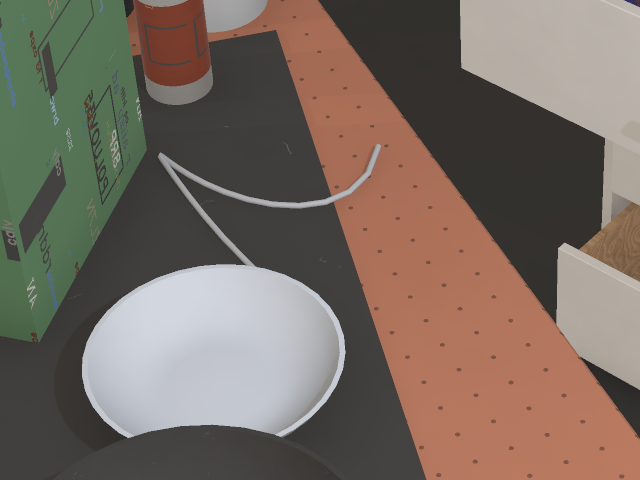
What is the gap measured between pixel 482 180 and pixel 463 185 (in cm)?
2.5

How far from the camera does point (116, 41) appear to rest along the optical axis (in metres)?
1.214

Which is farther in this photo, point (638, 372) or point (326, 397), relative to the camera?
point (638, 372)

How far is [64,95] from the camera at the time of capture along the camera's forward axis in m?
1.153

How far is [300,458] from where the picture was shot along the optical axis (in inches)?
40.90

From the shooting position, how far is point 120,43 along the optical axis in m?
1.221

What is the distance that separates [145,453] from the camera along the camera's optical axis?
105.3 cm

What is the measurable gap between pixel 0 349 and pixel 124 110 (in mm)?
167

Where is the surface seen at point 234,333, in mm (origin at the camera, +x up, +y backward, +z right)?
(-52, -1165, -47)

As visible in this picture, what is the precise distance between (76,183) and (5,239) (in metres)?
0.080

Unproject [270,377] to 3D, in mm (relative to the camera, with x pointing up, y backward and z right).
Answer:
(-75, -1140, -27)

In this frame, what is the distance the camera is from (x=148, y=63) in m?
1.310

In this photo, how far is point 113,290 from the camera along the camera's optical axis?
1.203 meters

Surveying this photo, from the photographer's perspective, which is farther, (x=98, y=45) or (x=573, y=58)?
(x=573, y=58)

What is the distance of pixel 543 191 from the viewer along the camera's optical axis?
2.597 metres

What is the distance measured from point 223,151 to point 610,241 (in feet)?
3.729

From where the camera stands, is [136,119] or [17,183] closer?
[17,183]
